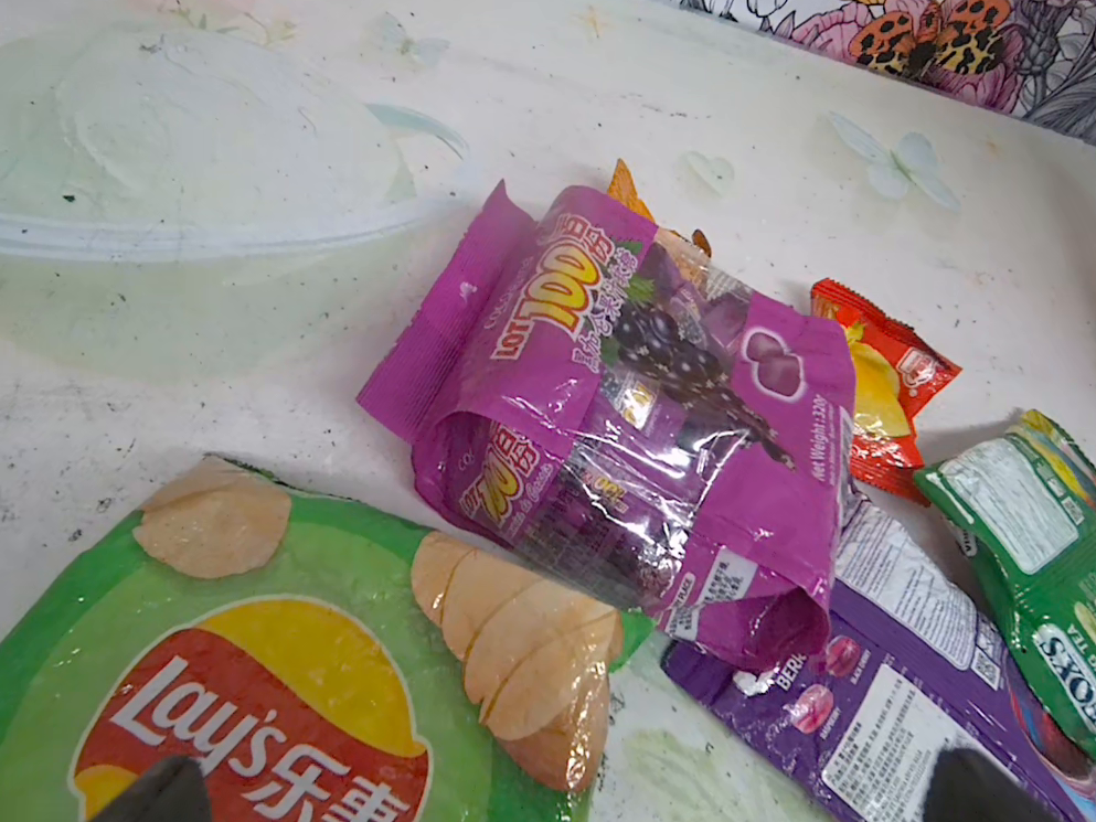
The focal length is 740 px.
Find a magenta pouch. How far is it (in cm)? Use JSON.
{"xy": [618, 407], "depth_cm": 24.3}
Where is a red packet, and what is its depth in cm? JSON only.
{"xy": [905, 370], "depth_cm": 37.7}
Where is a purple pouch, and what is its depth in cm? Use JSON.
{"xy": [854, 715], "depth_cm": 26.6}
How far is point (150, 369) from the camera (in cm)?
26.6
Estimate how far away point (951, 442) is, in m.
0.408
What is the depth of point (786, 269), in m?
0.434
